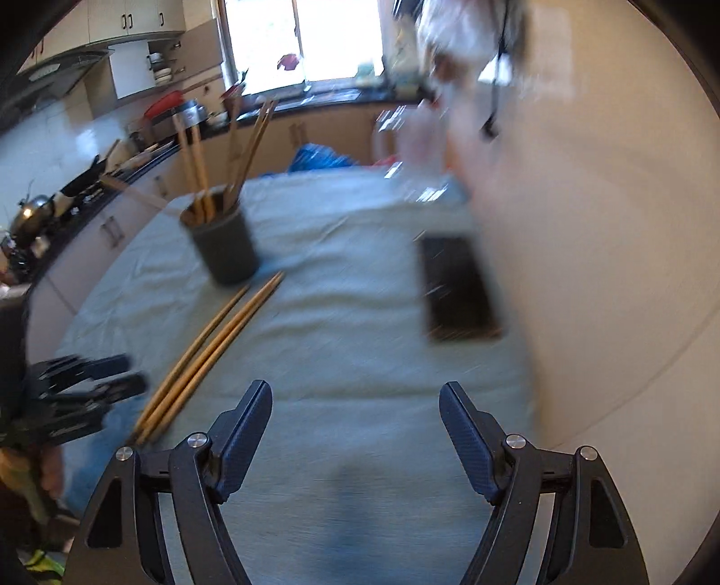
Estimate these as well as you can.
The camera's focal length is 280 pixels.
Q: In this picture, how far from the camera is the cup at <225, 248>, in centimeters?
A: 28.6cm.
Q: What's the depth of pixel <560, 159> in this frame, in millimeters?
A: 261mm.
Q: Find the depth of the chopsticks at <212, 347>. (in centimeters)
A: 25.7cm.
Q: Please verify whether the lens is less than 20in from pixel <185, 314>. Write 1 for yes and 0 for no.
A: 1
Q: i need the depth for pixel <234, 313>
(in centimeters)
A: 29.1cm.
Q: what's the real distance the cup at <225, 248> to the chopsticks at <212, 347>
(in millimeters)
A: 113mm.
